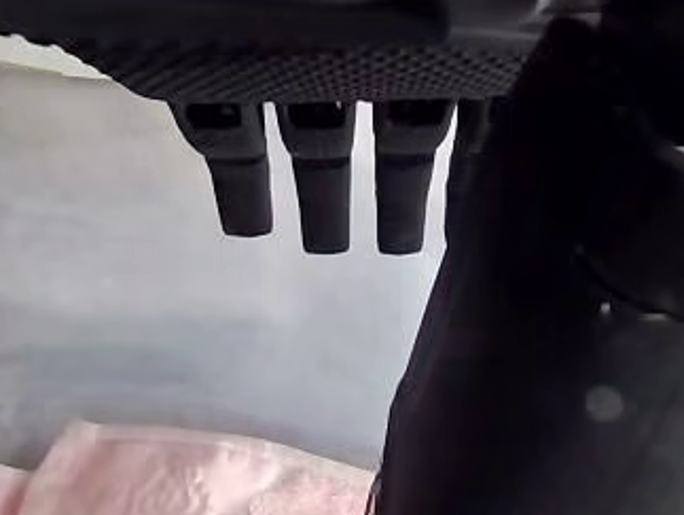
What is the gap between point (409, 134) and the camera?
129 millimetres

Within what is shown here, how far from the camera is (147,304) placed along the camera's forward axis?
12.34 inches

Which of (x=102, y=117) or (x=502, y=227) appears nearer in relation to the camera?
(x=502, y=227)

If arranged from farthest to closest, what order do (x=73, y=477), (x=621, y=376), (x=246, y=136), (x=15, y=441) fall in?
(x=15, y=441)
(x=73, y=477)
(x=246, y=136)
(x=621, y=376)

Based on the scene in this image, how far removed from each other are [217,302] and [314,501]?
109mm

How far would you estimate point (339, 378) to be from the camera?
29.8 cm

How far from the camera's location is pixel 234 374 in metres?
0.302

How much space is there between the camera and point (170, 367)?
0.999 ft

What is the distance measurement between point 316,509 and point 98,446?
89mm

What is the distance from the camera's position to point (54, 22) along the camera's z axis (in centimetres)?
6.2

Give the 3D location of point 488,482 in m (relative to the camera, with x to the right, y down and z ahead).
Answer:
(0.013, 0.020, 0.055)

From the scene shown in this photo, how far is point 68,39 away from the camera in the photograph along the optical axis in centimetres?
6.8

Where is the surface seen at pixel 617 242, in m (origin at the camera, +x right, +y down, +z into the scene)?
(0.020, -0.001, 0.044)

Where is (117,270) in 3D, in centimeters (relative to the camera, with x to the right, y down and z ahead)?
(-10.5, 0.7, 31.8)

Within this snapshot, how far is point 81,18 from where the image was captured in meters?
0.061

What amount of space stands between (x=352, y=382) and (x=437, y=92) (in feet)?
0.749

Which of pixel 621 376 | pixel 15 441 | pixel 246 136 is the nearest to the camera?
pixel 621 376

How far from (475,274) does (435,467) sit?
20 millimetres

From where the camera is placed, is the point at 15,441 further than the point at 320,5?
Yes

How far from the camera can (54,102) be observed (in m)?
0.338

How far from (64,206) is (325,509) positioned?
0.192 meters

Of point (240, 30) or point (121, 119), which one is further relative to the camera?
point (121, 119)

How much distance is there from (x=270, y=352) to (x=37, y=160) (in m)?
0.147
